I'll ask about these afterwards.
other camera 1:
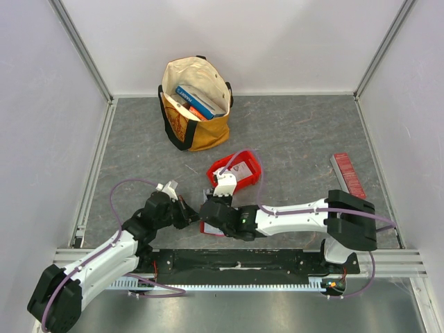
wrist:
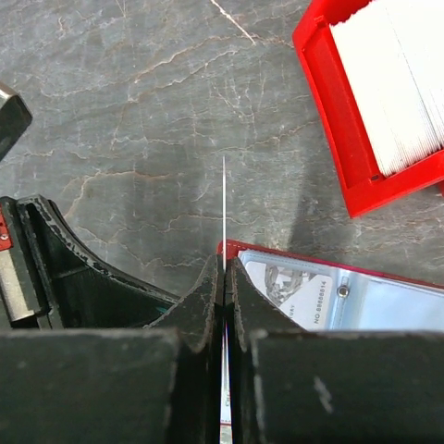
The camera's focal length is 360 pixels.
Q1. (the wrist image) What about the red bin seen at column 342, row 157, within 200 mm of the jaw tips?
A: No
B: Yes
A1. B

